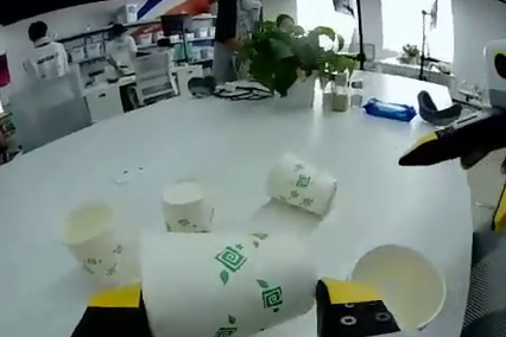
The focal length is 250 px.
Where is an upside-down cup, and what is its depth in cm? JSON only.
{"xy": [185, 205], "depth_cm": 24.8}
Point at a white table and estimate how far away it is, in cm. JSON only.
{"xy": [202, 138], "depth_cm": 64.3}
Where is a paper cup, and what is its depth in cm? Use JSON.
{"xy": [223, 288], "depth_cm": 9.4}
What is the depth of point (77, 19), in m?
3.79
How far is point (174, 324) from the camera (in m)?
0.08
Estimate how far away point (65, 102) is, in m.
1.21
